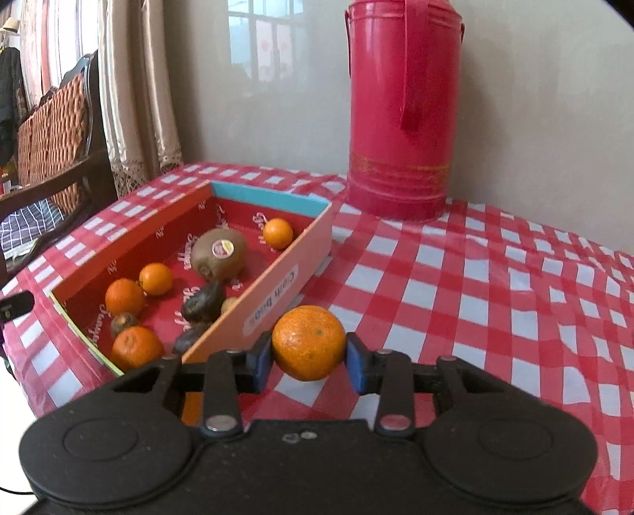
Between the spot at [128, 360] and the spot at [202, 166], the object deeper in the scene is the spot at [202, 166].
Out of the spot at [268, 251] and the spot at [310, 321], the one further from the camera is the spot at [268, 251].
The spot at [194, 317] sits 217 millimeters from the camera.
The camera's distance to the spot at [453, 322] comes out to 234 millimeters.
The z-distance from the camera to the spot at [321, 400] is 186 millimeters.
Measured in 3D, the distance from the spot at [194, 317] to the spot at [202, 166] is 475 millimeters.
